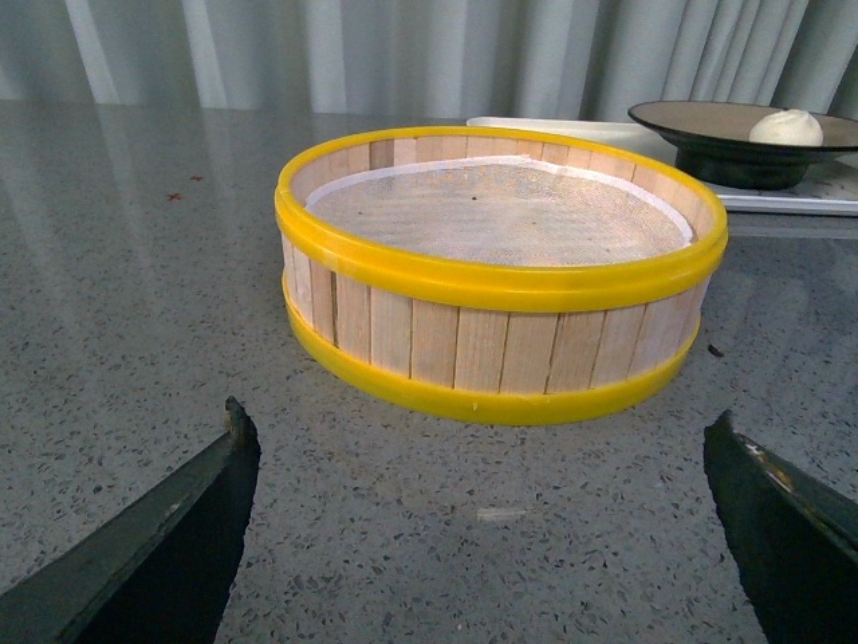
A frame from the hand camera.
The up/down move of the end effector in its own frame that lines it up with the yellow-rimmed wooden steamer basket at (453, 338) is 3.0 cm down.
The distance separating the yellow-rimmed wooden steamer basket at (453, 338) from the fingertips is 9.3 cm.
